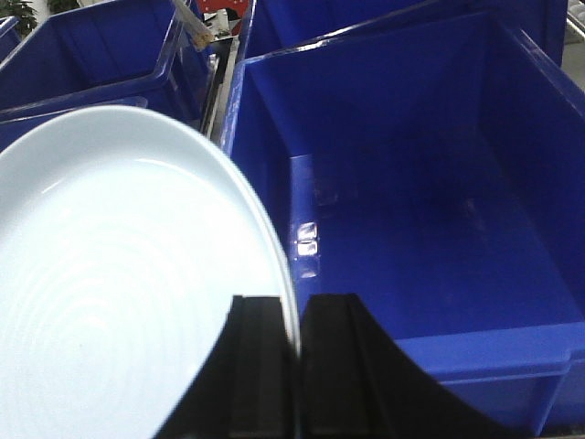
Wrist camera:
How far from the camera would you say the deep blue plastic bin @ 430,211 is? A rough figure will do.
0.57 m.
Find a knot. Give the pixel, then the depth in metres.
Knot not visible.
